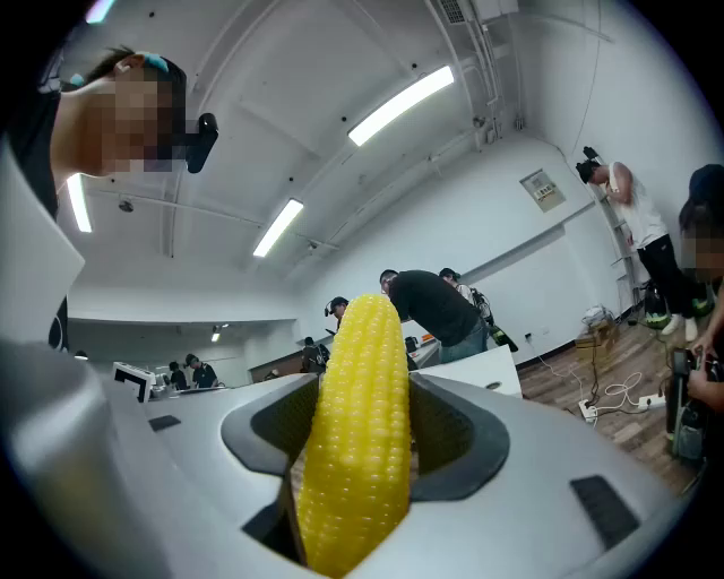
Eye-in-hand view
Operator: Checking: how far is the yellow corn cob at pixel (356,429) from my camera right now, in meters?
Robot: 0.07 metres.
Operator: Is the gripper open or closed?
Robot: The gripper is closed around a corn cob.
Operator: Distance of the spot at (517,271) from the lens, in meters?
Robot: 1.73 metres.
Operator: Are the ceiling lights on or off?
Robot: Switched on
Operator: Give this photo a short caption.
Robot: Wrist camera view in a busy workshop
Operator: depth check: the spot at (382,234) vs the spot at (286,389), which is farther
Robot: The spot at (382,234).
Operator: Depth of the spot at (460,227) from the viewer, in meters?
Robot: 2.16 metres.
